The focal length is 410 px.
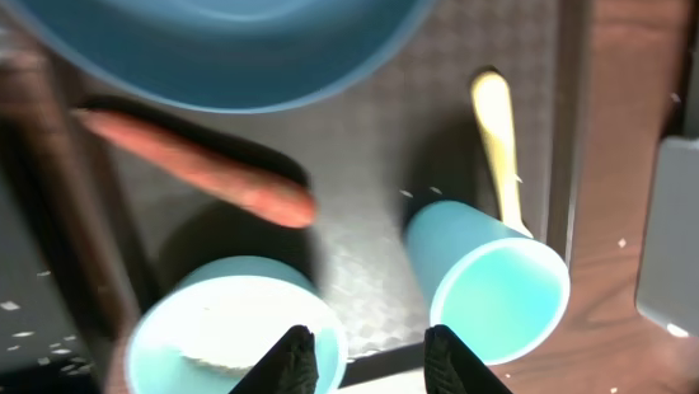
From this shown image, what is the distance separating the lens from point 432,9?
23.6cm

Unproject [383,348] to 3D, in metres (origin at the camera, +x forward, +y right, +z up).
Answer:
(0.313, 0.026, -0.116)

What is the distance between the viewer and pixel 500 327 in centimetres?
23.6

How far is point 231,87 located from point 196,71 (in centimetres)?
2.0

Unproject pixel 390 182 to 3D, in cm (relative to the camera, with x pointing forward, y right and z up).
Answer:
(26.7, 2.7, 0.9)

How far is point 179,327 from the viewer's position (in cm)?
26.2

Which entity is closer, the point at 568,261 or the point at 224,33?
the point at 224,33

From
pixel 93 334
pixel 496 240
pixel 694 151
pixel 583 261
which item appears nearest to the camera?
pixel 496 240

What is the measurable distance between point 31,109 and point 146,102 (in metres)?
0.056

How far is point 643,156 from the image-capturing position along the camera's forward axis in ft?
0.988

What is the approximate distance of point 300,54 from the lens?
0.216 m

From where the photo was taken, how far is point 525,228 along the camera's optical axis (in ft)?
0.959

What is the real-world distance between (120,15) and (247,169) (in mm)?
93

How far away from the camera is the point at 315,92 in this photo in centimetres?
19.4

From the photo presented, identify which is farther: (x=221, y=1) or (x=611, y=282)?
(x=611, y=282)

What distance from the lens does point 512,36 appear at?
24.9 centimetres

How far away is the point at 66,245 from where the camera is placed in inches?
9.42

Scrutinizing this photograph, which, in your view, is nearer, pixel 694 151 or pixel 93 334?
pixel 93 334

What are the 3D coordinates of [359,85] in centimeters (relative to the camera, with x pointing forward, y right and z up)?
(24.3, 0.6, 6.5)

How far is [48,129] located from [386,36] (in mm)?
182

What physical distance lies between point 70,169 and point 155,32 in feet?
0.297

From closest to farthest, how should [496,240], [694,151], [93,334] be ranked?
[496,240]
[93,334]
[694,151]

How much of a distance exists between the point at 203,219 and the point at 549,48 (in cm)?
23.9
